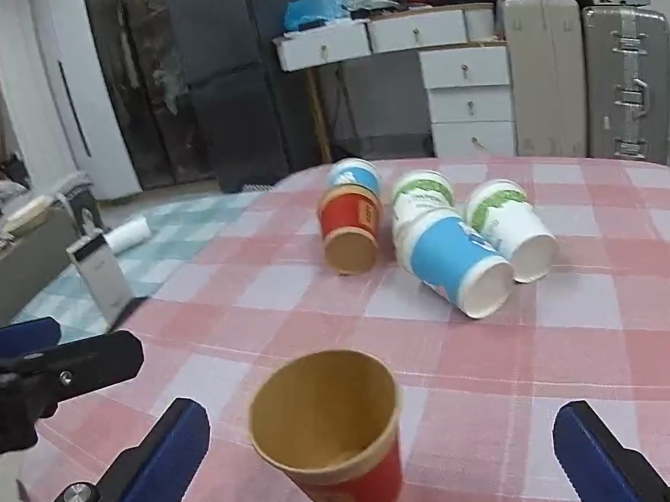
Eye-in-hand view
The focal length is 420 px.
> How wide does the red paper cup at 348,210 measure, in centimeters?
Best guess: 6.0 centimeters.
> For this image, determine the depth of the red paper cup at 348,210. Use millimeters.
420 millimeters or so.
